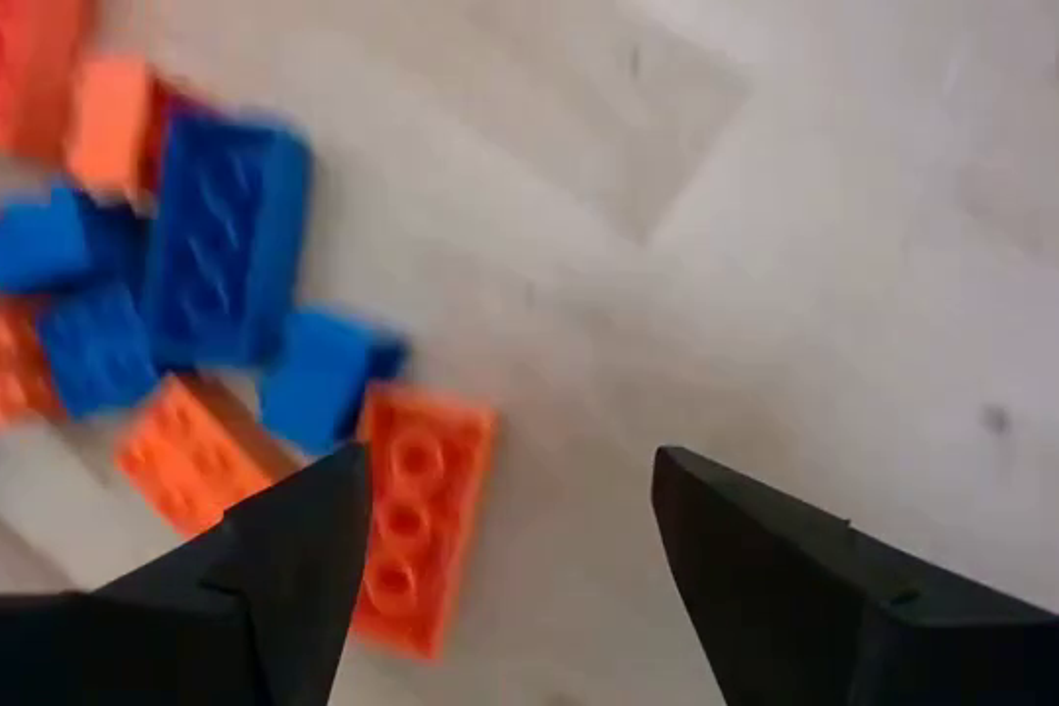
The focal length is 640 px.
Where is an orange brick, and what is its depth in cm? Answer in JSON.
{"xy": [412, 514], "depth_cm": 15.9}
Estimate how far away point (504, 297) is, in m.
0.175
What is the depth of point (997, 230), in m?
0.150
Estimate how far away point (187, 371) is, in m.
0.181
